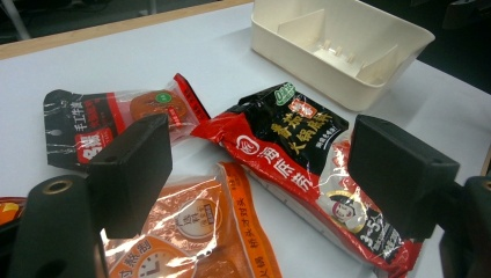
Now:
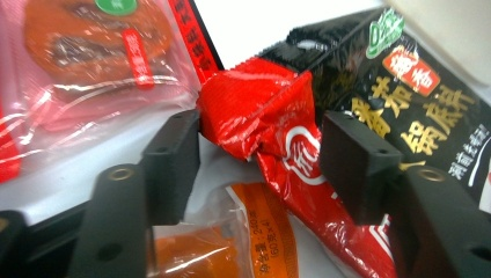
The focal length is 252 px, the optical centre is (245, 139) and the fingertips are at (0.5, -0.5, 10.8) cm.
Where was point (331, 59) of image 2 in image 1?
[256, 108]
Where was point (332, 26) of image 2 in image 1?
[258, 94]
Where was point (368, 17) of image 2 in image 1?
[275, 88]
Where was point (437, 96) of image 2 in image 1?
[314, 117]
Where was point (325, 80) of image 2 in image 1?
[255, 116]
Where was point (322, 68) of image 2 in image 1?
[251, 111]
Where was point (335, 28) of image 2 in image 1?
[259, 95]
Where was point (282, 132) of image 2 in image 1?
[234, 136]
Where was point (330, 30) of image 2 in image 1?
[257, 96]
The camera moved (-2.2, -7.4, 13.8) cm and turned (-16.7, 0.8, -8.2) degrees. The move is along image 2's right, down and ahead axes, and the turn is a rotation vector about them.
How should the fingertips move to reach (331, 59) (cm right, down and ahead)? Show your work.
Match in image 1: (256, 108)
Lens distortion: small
Without the rotation = (256, 108) rotated by (16.7, -0.8, 8.2) degrees = (263, 31)
Parallax in x = 263 - 331 = -68 px
Pixels from centre = 263 - 245 = 18 px
Depth = (focal length × move right - pixels from centre × move ahead) / parallax = (252 × (-2.2) - 18 × 13.8) / (-68) = (-554.4 - 248.4) / (-68) = -802.8 / (-68) = 11.8 cm
Right of the camera = (x - centre x) × depth / focal length = (331 - 245) × 11.8 / 252 = 4.0 cm
Down from the camera = (y - centre y) × depth / focal length = (59 - 139) × 11.8 / 252 = -3.7 cm
Offset = (right, down, depth) - fingertips = (4.0, -3.7, 11.8) - (0.5, -0.5, 10.8) = (3.5, -3.2, 1.0) cm
Would closing now pinch that exact spot? no
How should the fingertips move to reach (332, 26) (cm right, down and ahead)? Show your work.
Match in image 1: (258, 94)
Lens distortion: small
Without the rotation = (258, 94) rotated by (16.7, -0.8, 8.2) degrees = (268, 14)
Parallax in x = 268 - 332 = -64 px
Pixels from centre = 268 - 245 = 23 px
Depth = (focal length × move right - pixels from centre × move ahead) / parallax = (252 × (-2.2) - 23 × 13.8) / (-64) = (-554.4 - 317.4) / (-64) = -871.8 / (-64) = 13.6 cm
Right of the camera = (x - centre x) × depth / focal length = (332 - 245) × 13.6 / 252 = 4.7 cm
Down from the camera = (y - centre y) × depth / focal length = (26 - 139) × 13.6 / 252 = -6.1 cm
Offset = (right, down, depth) - fingertips = (4.7, -6.1, 13.6) - (0.5, -0.5, 10.8) = (4.2, -5.6, 2.8) cm
Would closing now pinch that exact spot? no
